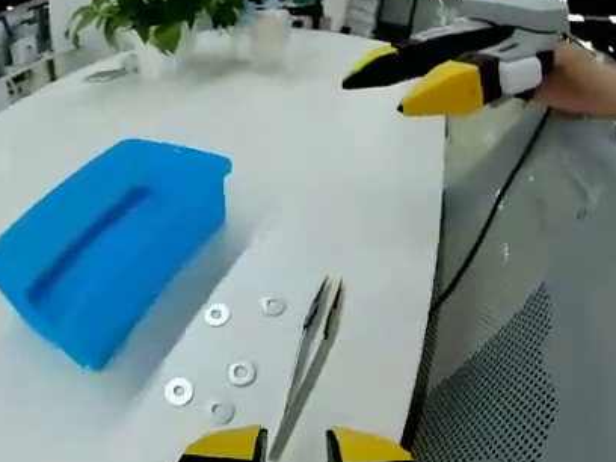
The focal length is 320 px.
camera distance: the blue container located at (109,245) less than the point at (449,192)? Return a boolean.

True

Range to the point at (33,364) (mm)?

That's 137 mm.

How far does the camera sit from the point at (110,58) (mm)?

The depth is 890 mm.

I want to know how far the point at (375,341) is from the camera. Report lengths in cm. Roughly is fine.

Depth: 18 cm.

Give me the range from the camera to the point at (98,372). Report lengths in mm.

Approximately 145 mm.

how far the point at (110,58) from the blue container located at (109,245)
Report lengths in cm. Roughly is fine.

It comes to 111 cm.

